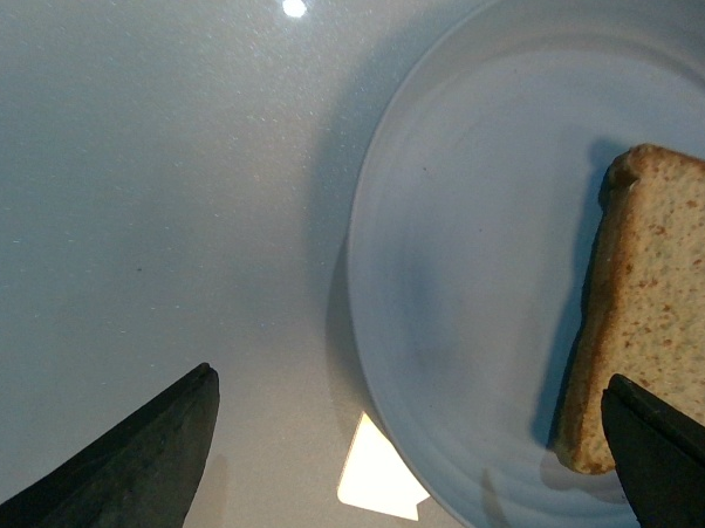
Q1. By how much should the gripper move forward to bring its tips level with the bread (centimetres)? Return JSON.
A1. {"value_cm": 4.8}

Q2. How big is the sideways gap from the hand to the bread, and which way (centimetres)? Return JSON. Use signs: + is left.
A2. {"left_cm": -8.8}

